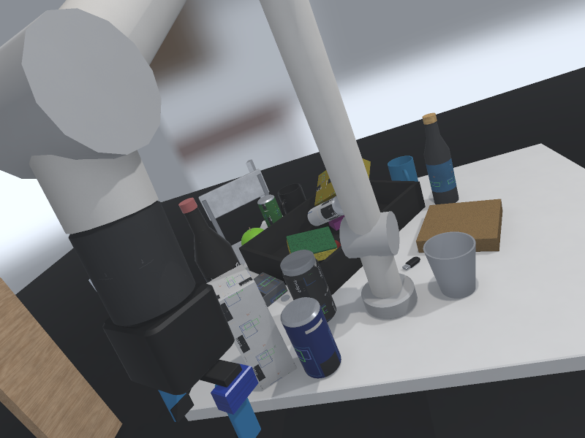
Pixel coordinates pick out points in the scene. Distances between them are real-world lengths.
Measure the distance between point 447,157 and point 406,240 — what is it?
0.226 meters

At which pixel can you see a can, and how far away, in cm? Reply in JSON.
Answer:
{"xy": [311, 337], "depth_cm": 55.9}

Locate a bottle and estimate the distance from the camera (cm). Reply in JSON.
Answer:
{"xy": [439, 163], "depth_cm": 88.9}

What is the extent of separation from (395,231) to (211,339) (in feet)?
1.489

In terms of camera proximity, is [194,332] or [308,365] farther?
[308,365]

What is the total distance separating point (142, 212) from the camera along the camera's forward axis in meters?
0.220

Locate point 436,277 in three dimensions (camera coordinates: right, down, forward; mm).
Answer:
(255, 104, 649)

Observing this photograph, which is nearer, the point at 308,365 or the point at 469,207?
the point at 308,365

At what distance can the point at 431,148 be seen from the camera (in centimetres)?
88.5

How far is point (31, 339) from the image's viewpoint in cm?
166.1

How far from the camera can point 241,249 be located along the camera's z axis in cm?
96.3

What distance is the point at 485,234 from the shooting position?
0.725 m

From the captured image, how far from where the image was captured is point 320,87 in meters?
0.489

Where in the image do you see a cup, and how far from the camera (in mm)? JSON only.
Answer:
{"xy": [455, 269], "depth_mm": 609}

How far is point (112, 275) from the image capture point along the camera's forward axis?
216 millimetres

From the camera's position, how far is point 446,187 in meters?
0.913

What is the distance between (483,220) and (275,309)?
48.0cm

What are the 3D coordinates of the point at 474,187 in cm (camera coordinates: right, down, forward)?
(48.0, -8.4, 96.8)

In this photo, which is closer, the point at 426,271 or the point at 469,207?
the point at 426,271

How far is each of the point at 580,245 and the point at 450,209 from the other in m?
0.255
